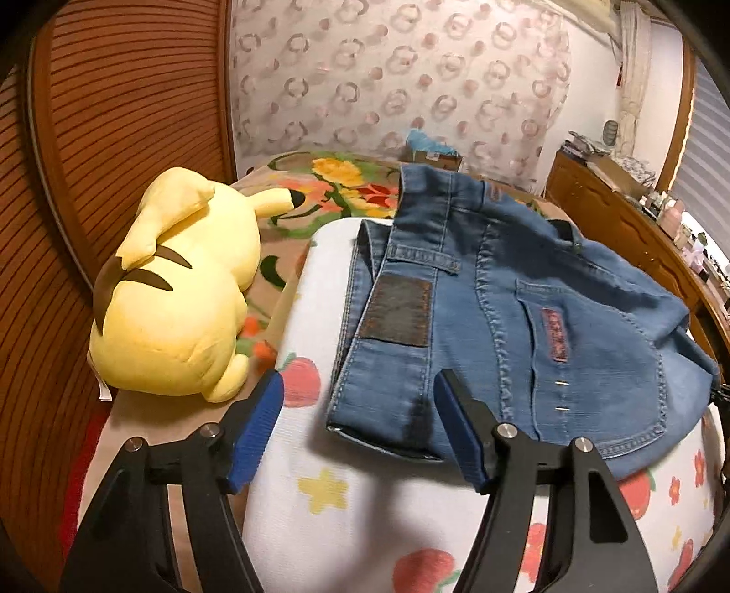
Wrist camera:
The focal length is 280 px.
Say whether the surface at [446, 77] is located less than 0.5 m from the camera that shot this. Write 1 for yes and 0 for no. 0
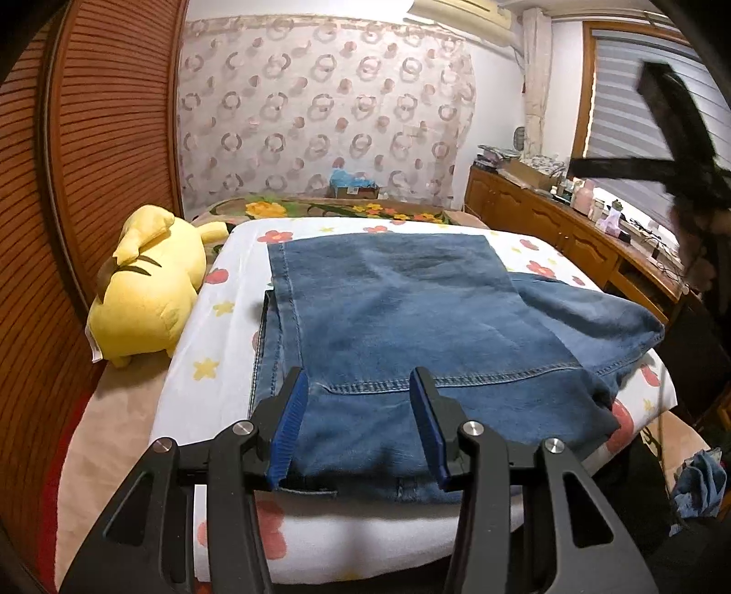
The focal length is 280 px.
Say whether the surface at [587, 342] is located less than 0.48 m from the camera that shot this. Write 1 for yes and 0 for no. 1
